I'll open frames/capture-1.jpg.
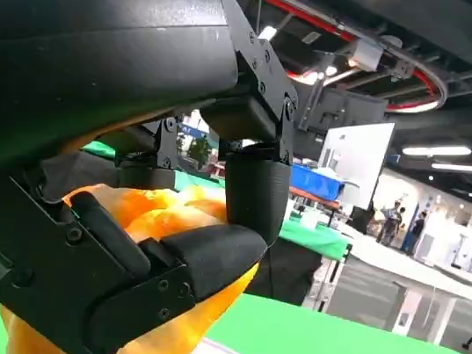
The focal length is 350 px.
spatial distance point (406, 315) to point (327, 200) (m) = 0.54
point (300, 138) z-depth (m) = 2.50
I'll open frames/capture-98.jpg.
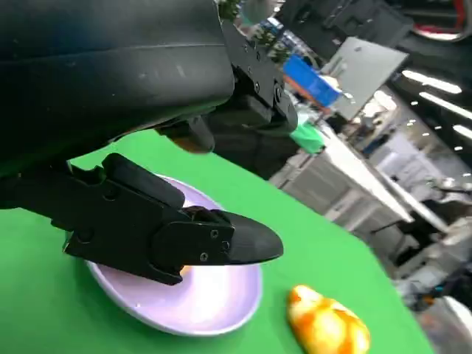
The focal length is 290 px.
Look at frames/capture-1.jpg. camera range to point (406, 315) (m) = 1.23
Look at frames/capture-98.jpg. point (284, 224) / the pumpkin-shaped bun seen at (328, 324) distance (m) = 0.22
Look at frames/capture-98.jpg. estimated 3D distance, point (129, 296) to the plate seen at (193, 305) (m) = 0.06
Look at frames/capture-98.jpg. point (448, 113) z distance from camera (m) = 4.48
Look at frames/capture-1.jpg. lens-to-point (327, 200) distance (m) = 1.16
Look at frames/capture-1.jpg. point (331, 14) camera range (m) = 3.65
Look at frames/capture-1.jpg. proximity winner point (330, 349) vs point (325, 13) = point (330, 349)
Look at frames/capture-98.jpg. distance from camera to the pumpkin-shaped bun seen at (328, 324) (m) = 0.32
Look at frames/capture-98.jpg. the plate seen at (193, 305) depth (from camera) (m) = 0.26
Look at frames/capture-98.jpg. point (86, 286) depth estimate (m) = 0.22
